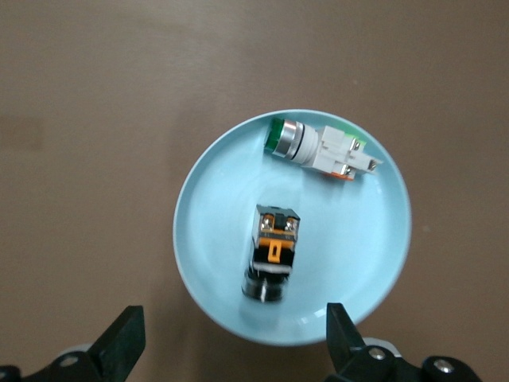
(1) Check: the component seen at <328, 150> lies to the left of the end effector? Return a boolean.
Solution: False
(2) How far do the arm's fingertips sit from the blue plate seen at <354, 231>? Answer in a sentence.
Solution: The gap from the gripper tips to the blue plate seen at <354, 231> is around 0.132 m.
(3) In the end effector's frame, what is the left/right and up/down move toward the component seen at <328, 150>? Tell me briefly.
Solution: Shift 0.059 m right and 0.088 m up.
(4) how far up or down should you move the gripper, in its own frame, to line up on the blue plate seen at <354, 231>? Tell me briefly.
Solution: Move the gripper 0.024 m up.
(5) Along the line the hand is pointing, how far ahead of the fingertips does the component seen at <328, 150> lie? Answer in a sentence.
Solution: Along where the gripper points, the separation between its tips and the component seen at <328, 150> is 0.054 m.
